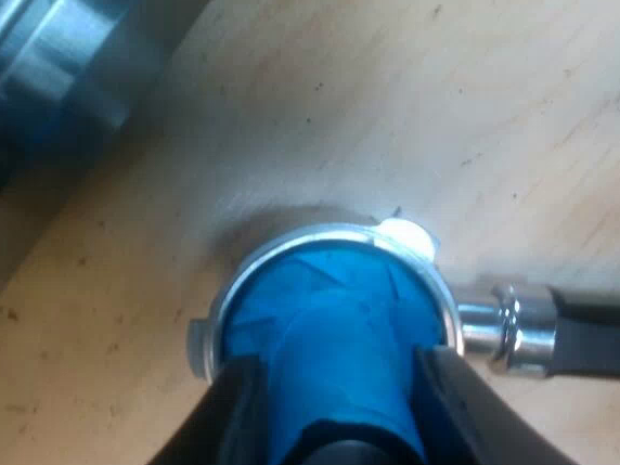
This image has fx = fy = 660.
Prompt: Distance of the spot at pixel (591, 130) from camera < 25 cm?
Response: yes

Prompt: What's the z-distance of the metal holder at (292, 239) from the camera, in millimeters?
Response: I'd say 152 mm.

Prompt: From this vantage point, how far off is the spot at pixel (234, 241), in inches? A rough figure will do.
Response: Somewhere near 7 in.

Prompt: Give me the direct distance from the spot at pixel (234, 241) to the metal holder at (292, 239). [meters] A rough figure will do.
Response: Somewhere around 0.04 m.

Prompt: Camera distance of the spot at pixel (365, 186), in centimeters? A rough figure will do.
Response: I'd estimate 19 cm.

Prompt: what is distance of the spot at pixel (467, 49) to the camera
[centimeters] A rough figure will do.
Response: Around 19 cm.

